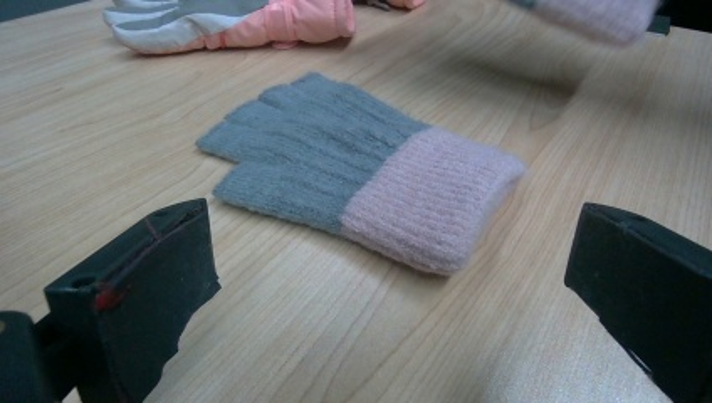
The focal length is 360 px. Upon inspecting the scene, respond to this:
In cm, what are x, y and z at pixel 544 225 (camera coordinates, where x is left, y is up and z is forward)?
(-8.5, -1.1, 16.0)

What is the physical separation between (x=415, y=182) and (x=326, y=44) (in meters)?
0.199

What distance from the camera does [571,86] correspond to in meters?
0.250

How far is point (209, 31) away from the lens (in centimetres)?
27.6

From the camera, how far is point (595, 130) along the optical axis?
0.213 m

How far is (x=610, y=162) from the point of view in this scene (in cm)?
19.2

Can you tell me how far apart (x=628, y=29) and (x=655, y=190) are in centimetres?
8.9

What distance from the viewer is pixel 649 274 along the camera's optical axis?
0.067 metres

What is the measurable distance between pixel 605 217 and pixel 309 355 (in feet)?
0.308

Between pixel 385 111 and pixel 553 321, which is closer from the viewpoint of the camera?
pixel 553 321

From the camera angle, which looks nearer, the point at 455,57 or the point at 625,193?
the point at 625,193

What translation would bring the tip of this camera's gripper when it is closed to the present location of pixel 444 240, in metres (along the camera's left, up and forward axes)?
(-0.022, -0.008, 0.020)

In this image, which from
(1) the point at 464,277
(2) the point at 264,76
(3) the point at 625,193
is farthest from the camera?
(2) the point at 264,76

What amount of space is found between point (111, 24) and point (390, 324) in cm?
31.9

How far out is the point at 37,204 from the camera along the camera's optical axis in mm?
172

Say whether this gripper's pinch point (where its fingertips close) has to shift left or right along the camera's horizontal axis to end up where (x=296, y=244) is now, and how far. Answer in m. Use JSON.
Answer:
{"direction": "left", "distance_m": 0.035}

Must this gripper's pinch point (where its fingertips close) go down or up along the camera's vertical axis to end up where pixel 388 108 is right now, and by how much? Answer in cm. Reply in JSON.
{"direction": "up", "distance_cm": 6.0}

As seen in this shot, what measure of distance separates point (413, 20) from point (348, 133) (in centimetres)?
21.1

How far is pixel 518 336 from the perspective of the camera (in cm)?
12.4

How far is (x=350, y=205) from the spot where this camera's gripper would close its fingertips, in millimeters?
40

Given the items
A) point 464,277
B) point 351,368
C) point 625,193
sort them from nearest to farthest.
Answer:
point 351,368, point 464,277, point 625,193

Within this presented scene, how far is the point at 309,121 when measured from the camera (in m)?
0.200

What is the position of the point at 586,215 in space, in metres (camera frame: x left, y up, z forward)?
(-0.052, -0.003, 0.081)

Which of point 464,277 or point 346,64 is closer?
point 464,277

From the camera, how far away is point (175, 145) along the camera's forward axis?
0.205 m

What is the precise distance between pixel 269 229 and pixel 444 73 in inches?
7.13

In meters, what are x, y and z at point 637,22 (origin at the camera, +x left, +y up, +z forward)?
(-0.151, 0.095, 0.192)
